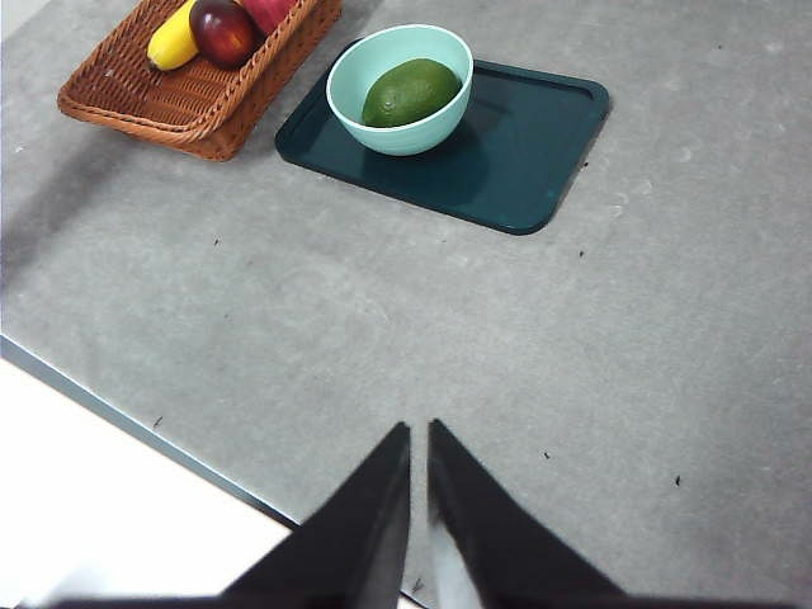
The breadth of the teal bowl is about 121mm.
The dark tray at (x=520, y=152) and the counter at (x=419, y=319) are 168mm apart.
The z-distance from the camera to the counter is 416mm.
